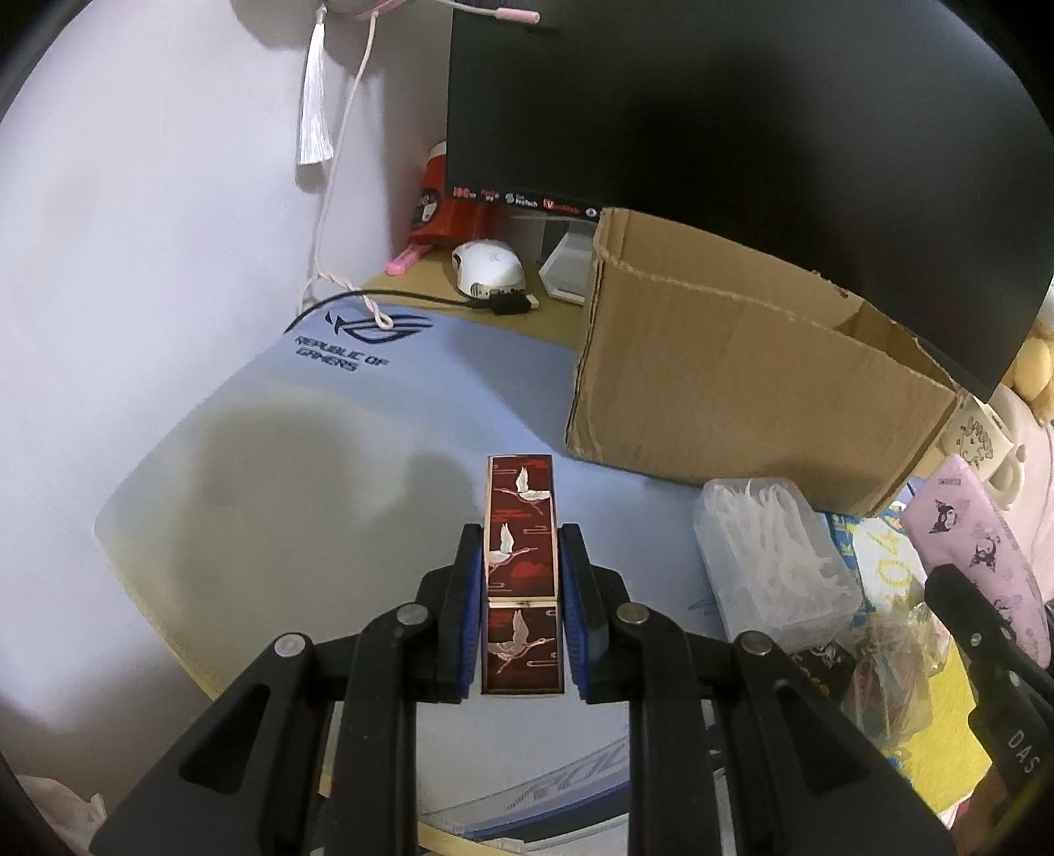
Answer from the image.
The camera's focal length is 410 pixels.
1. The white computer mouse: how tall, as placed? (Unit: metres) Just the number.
0.037
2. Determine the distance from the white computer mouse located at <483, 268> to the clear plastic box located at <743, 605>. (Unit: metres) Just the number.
0.322
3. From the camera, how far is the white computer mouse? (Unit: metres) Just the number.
0.341
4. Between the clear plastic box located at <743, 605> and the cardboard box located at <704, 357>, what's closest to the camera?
clear plastic box
